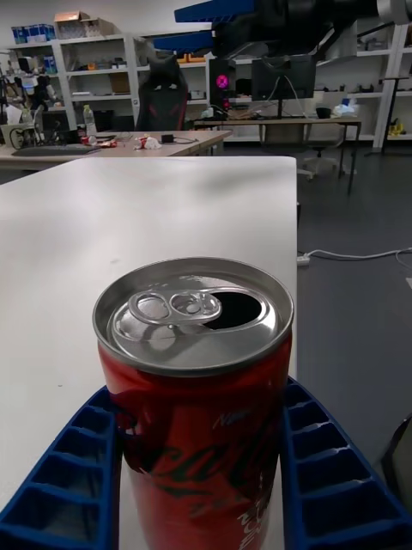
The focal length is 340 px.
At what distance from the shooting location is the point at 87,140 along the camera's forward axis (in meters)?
1.955

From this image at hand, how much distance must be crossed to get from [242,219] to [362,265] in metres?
1.902

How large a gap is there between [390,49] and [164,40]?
5.911 meters

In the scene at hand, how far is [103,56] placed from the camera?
6.238 metres

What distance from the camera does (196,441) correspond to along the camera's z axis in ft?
0.295

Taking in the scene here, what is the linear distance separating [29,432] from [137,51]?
7284 millimetres

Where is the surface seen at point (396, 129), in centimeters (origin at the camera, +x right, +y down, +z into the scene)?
(306.7, -235.1, 532.3)

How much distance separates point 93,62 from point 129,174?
23.109 ft

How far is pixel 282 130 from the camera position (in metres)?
3.650

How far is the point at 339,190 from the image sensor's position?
3.635m

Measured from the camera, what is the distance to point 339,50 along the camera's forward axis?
1.741 ft

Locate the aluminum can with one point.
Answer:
(198, 412)

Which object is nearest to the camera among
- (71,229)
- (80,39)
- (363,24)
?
(71,229)

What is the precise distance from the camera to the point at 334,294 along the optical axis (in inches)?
72.65

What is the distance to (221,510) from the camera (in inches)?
4.05

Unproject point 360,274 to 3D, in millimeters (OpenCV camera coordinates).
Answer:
(926, -15, 2000)

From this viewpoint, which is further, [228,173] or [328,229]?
[328,229]

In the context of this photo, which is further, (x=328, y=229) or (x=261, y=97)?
(x=261, y=97)
